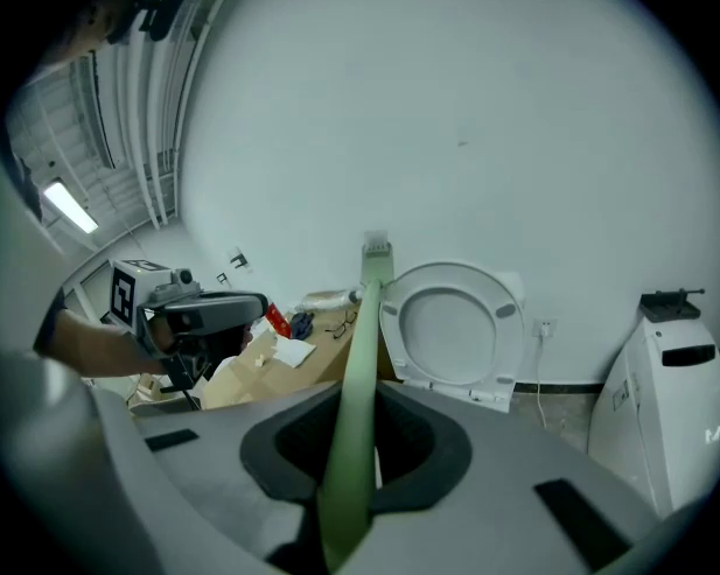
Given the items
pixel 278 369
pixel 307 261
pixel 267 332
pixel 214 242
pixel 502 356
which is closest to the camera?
pixel 502 356

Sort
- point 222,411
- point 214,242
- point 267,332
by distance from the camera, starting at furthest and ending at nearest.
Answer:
point 214,242, point 267,332, point 222,411

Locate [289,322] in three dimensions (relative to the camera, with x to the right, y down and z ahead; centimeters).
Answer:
(-31.8, 15.8, 76.2)

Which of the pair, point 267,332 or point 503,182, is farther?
point 267,332

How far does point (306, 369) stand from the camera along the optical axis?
493mm

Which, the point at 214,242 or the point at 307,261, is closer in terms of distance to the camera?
the point at 307,261

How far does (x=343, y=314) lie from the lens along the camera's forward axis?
68.9cm

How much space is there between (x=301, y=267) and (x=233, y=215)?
75.4 cm

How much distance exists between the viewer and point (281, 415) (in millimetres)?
60

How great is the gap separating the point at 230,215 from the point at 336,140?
1.126 meters

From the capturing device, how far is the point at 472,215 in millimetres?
416

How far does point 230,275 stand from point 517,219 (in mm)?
2485

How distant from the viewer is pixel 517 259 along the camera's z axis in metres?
0.398

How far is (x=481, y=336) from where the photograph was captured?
33.5 cm

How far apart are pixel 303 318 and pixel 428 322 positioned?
54.8cm

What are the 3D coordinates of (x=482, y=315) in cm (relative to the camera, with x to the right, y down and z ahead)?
(25.1, 5.7, 31.6)

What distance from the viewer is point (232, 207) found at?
106.2 cm

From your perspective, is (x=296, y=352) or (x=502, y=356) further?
(x=296, y=352)

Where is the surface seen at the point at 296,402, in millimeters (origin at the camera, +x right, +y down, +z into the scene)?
(-31, 56, 73)

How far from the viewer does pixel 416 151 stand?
15.82 inches

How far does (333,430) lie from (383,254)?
0.673 feet

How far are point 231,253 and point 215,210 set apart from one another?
0.424m

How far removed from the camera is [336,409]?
0.090 meters
